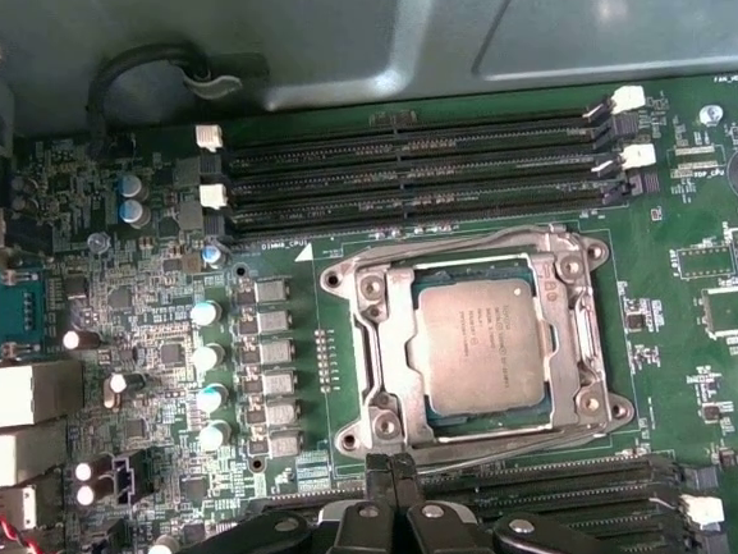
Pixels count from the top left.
Along the camera's viewing axis, the cover near <571, 328> is 17.4 cm out.
Along the camera's viewing axis, the cpu near <478, 342> is 17.1 cm out.
Relative to the camera, the surface at <44, 357> sits at a depth of 17.2 cm.
The surface at <228, 268> has a depth from the camera of 17.8 cm.
Between the surface at <692, 459> and the surface at <81, 39>, the one lying at greater depth is the surface at <692, 459>.
Of the surface at <711, 215> and the surface at <125, 90>, the camera is closer to the surface at <125, 90>.
The distance from the camera to the surface at <73, 472> is 16.9 cm.
